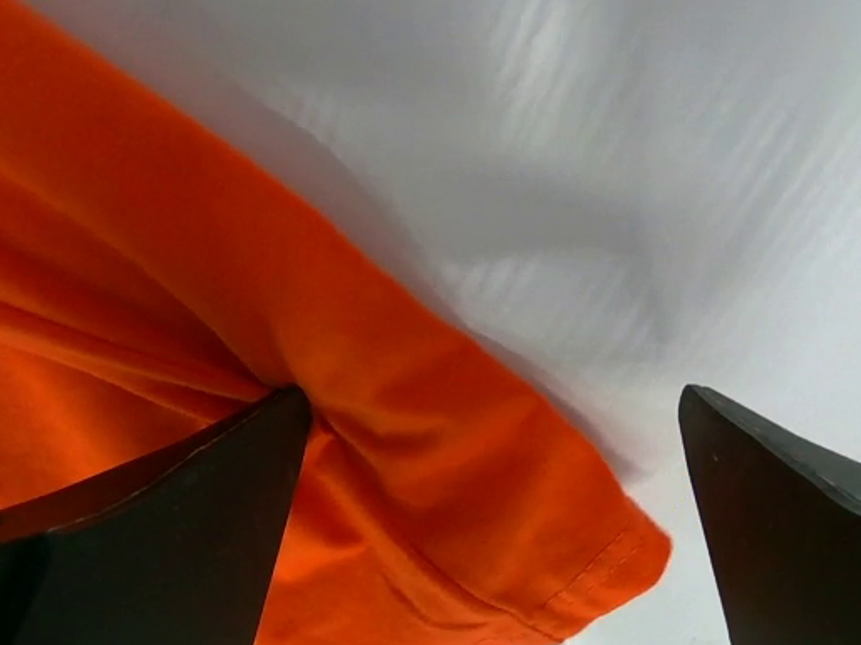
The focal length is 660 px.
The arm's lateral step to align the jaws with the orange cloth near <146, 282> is 63 mm left.
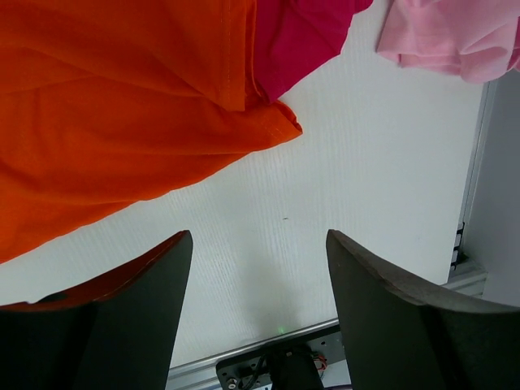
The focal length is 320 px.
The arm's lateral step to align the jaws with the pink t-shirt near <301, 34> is 33 mm right.
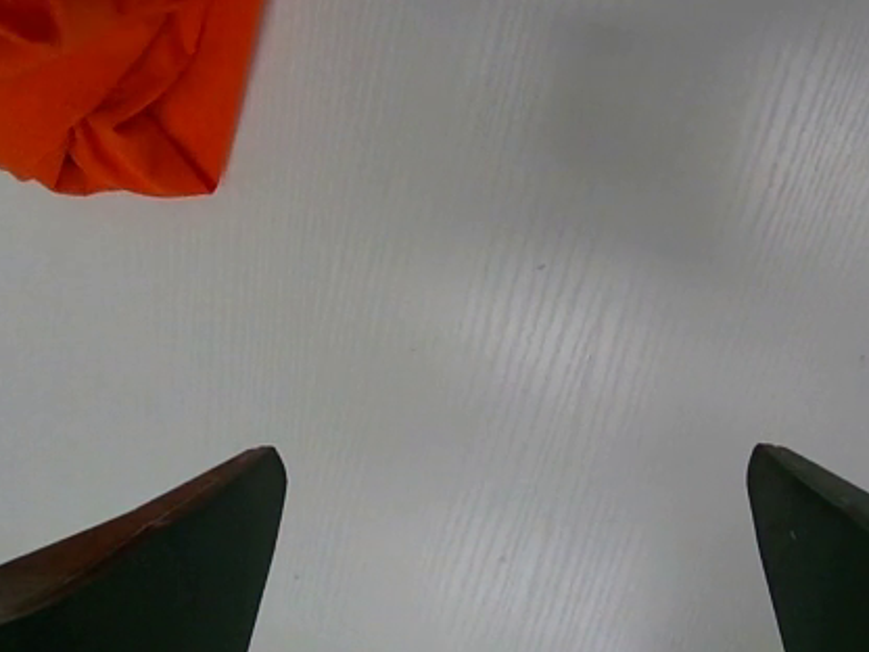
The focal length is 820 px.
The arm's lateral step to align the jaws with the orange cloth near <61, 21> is 140 mm left.
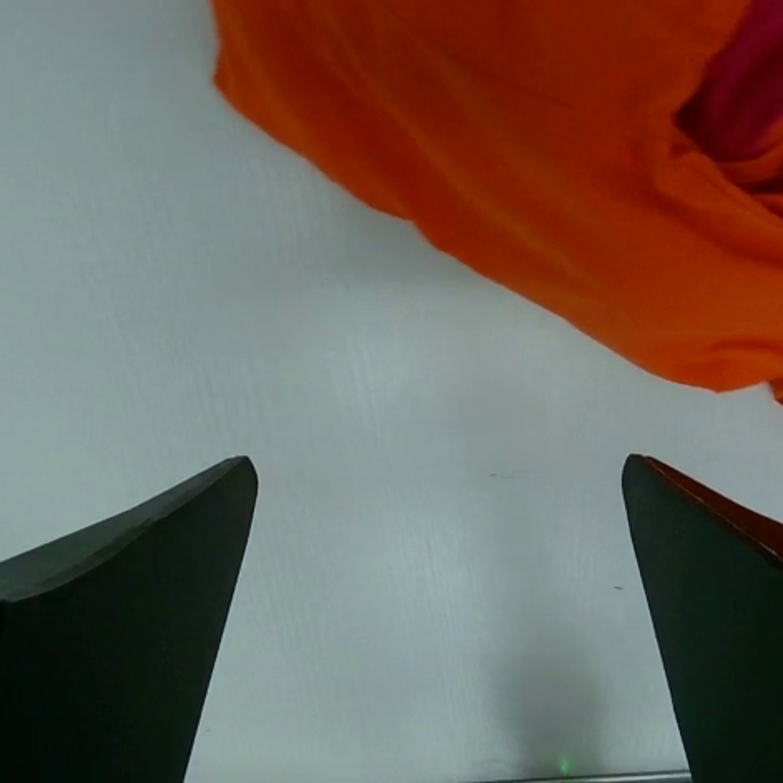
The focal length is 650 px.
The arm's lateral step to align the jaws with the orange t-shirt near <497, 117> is 19 mm right.
